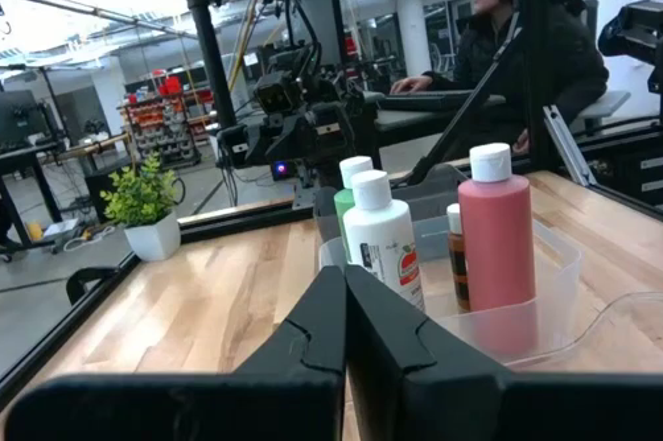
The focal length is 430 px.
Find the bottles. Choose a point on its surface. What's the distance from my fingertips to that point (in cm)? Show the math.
Where the fingertips would meet: pixel (343, 282), depth ≈ 11.0 cm
Bottles: pixel (498, 251), depth ≈ 31.4 cm
Forward = object depth - fingertip depth = 31.4 - 11.0 = 20.4 cm
Right of the fingertips ≈ 13.4 cm
Down from the fingertips ≈ 1.3 cm
Total distance = √(forward² + right² + down²) = √(20.4² + 13.4² + 1.3²) = 24.4 cm
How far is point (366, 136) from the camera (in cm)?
122.7
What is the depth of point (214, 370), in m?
0.421
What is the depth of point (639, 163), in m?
0.736
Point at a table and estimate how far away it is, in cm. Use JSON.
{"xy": [617, 250], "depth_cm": 45.7}
